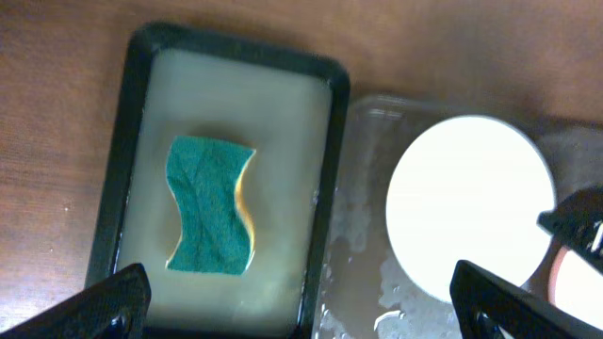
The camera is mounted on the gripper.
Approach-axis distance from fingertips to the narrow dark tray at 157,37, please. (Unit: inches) approx. 8.6 inches
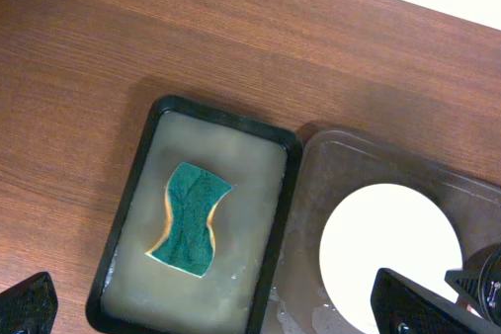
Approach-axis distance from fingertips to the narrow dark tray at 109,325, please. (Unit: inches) approx. 6.8 inches
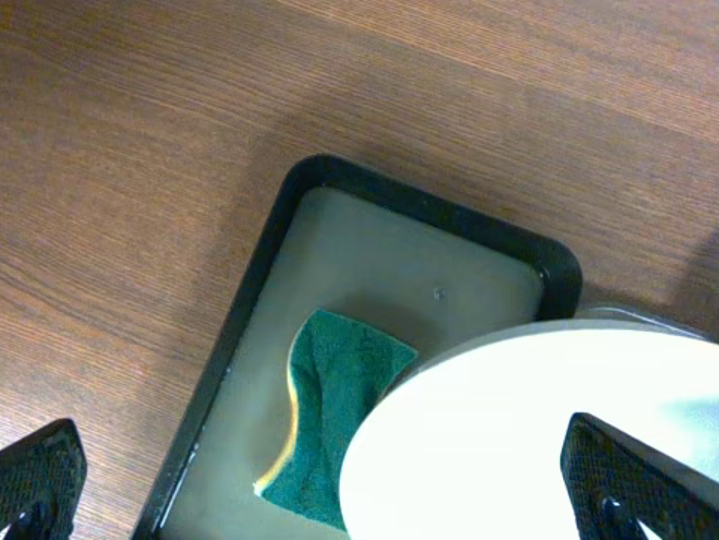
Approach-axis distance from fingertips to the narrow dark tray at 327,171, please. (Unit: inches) approx. 9.7 inches
